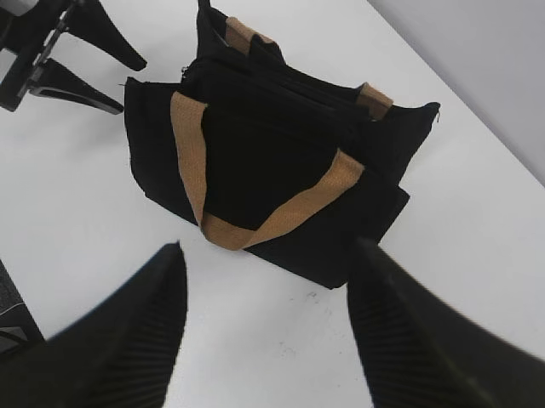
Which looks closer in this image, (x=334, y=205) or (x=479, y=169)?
(x=334, y=205)

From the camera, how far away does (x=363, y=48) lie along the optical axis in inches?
21.96

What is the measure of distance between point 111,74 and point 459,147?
43.6cm

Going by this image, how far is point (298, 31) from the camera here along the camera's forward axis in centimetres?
55.8

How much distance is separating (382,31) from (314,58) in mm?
106

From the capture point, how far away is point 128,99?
12.34 inches

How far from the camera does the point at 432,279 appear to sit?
1.508ft

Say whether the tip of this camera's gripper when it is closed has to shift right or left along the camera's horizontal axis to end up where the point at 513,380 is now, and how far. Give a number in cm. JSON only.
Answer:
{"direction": "right", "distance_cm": 3.5}

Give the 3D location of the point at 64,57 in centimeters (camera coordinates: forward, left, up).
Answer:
(51.4, 25.6, 16.0)

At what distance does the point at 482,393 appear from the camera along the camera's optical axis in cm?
5.7

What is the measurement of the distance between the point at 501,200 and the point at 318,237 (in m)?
0.264

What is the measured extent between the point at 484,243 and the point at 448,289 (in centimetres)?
7.2

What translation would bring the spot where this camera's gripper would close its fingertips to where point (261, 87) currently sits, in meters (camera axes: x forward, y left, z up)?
(0.182, 0.008, 0.099)

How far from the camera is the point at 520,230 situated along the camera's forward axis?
0.489 metres

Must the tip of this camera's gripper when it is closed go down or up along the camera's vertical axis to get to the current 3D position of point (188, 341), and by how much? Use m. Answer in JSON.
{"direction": "down", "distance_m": 0.126}

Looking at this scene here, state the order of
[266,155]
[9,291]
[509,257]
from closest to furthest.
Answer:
1. [266,155]
2. [509,257]
3. [9,291]

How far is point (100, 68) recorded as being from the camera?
20.21 inches

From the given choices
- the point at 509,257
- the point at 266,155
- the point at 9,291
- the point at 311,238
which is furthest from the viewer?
the point at 9,291

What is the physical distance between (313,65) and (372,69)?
78 mm

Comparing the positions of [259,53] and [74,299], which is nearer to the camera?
[259,53]

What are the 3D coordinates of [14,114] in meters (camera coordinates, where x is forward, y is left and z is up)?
(0.484, 0.299, 0.085)

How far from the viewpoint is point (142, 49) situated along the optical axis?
0.528 meters

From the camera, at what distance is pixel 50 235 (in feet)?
1.446

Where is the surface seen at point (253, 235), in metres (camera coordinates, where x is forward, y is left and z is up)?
(0.381, 0.019, -0.043)

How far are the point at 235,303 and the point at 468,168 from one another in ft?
1.053

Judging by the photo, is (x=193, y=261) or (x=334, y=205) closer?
(x=334, y=205)

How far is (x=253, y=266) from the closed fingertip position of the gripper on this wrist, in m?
0.331
